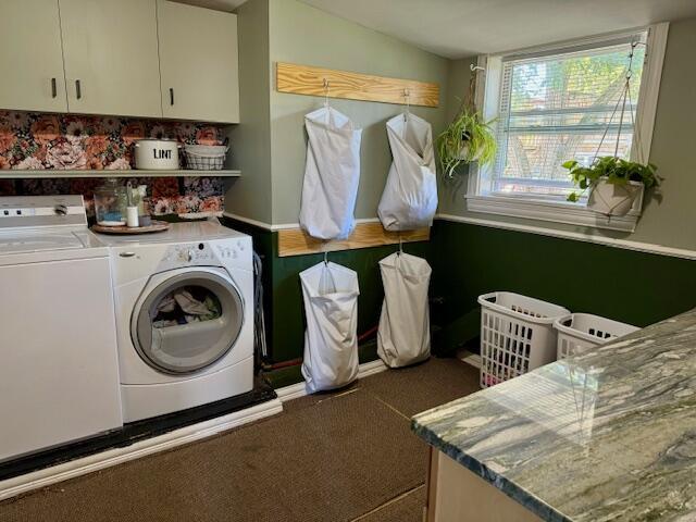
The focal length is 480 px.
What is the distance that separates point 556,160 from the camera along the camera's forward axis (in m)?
2.84

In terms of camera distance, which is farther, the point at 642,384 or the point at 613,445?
the point at 642,384

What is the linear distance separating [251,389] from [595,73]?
2.56m

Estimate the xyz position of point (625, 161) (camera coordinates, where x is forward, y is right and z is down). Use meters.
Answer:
(2.36, 1.35, -0.49)

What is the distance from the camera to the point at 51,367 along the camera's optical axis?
2.08m

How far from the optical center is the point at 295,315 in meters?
2.87

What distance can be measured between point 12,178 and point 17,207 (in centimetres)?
22

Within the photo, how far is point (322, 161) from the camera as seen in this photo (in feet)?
8.82

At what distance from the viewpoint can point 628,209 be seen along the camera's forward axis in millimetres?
2330

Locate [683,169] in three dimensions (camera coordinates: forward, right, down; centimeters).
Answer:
(223, 155, -42)

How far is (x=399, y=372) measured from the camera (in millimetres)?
3203

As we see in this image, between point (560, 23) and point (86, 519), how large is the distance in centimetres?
305

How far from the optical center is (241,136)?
2.91 metres

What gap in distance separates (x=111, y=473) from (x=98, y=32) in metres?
2.09

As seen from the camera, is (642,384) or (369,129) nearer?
(642,384)

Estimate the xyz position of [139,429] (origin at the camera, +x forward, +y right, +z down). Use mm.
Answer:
(2348, -1009, 814)

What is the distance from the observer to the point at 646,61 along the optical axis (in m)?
2.32

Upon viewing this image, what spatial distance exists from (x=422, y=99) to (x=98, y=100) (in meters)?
1.90

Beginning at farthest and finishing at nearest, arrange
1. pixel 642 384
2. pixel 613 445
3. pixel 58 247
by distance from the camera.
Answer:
pixel 58 247 > pixel 642 384 > pixel 613 445

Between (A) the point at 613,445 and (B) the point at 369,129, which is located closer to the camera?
(A) the point at 613,445

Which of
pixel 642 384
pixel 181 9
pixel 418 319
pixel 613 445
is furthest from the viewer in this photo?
pixel 418 319

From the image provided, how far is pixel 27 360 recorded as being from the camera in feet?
6.63

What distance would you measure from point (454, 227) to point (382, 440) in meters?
1.57
